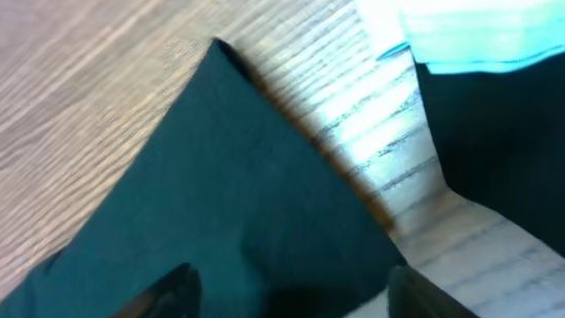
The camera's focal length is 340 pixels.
The lateral move that lines the hand up with the shirt located at (x=235, y=192) is 1 inch to the left.
Only counting the approach direction, the shirt located at (x=235, y=192) is forward of the fingertip plane by 2 inches.
